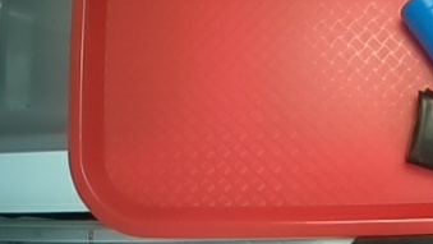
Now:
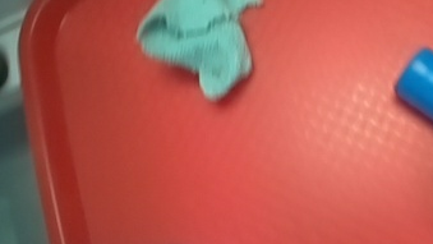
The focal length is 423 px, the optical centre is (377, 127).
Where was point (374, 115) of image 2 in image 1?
[377, 30]
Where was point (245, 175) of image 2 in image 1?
[252, 47]
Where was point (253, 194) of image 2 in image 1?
[254, 65]
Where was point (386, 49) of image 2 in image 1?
out of view
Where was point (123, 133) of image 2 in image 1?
out of view
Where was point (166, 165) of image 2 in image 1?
[187, 17]
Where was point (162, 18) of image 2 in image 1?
out of view
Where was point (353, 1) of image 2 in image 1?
out of view
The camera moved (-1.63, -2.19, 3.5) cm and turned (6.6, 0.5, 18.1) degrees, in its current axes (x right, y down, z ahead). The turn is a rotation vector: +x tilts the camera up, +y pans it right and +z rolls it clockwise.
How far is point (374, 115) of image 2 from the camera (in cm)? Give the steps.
Match in image 1: (377, 30)
Lens distortion: small
Corrected for the turn = (377, 30) rotated by (-6.6, -0.5, -18.1) degrees = (351, 85)
Disparity in y = 85 − 115 = -30 px
Pixels from centre = 85 − 127 = -42 px
Depth = (focal length × move down − pixels from centre × move ahead) ÷ disparity = (423 × (-2.19) − (-42) × 3.5) ÷ (-30) = (-926.37 − (-147)) ÷ (-30) = -779.37 ÷ (-30) = 26.0 cm
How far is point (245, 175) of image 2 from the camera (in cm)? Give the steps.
Match in image 1: (252, 47)
Lens distortion: small
Corrected for the turn = (252, 47) rotated by (-6.6, -0.5, -18.1) degrees = (238, 138)
Disparity in y = 138 − 175 = -37 px
Pixels from centre = 138 − 127 = 11 px
Depth = (focal length × move down − pixels from centre × move ahead) ÷ disparity = (423 × (-2.19) − 11 × 3.5) ÷ (-37) = (-926.37 − 38.5) ÷ (-37) = -964.87 ÷ (-37) = 26.1 cm
